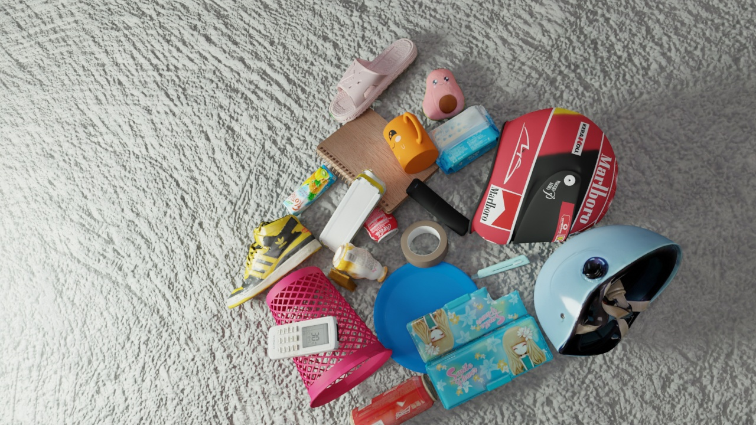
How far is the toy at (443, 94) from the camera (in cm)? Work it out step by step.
Edges: (440, 68), (440, 120)
True size parallel to the image plane ~ 11.0 cm
Size in pixels = 120 - 68 = 52 px
Focal length ~ 540 px
Depth = focal length * true size / size in pixels = 540 * 11.0 / 52 = 114.2 cm
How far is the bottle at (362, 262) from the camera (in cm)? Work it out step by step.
Edges: (335, 251), (385, 277)
True size parallel to the image plane ~ 11.4 cm
Size in pixels = sqrt((385 - 335)**2 + (277 - 251)**2) = 56 px
Depth = focal length * true size / size in pixels = 540 * 11.4 / 56 = 109.9 cm
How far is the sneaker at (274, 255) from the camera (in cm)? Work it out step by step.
Edges: (226, 304), (315, 237)
True size parallel to the image plane ~ 23.5 cm
Size in pixels = sqrt((315 - 226)**2 + (304 - 237)**2) = 111 px
Depth = focal length * true size / size in pixels = 540 * 23.5 / 111 = 114.3 cm
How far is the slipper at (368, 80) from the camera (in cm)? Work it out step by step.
Edges: (408, 38), (332, 117)
True size parallel to the image plane ~ 23.3 cm
Size in pixels = sqrt((408 - 332)**2 + (117 - 38)**2) = 110 px
Depth = focal length * true size / size in pixels = 540 * 23.3 / 110 = 114.4 cm
